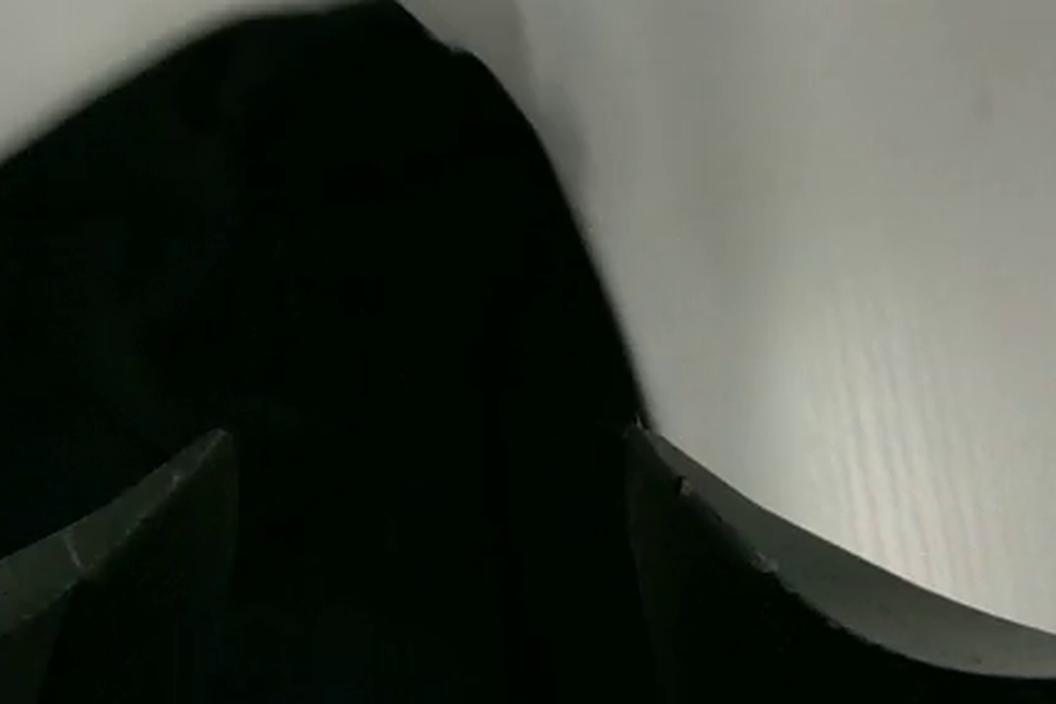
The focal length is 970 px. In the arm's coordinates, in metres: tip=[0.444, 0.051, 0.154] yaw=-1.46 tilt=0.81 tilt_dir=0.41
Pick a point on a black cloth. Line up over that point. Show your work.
Black cloth: at (298, 241)
Going straight down, the gripper lands at: (566, 349)
Error right in the picture ≈ -0.080 m
Error up in the picture ≈ 0.030 m
Picture right, in the arm's axes = (cos(yaw), sin(yaw)) = (cos(-1.46), sin(-1.46)) = (0.111, -0.994)
Picture up, in the arm's axes = (-sin(yaw), cos(yaw)) = (0.994, 0.111)
Move = error right · picture right + error up · picture up = -0.080 · (0.111, -0.994) + 0.030 · (0.994, 0.111) = (0.021, 0.083) m
Goal = tip + move = (0.444, 0.051) + (0.021, 0.083) = (0.465, 0.134) m
Distance to move = √(0.021² + 0.083²) = 0.086 m
Lined up before moving (within 0.02 m)? 0.086 ≥ 0.02, so no
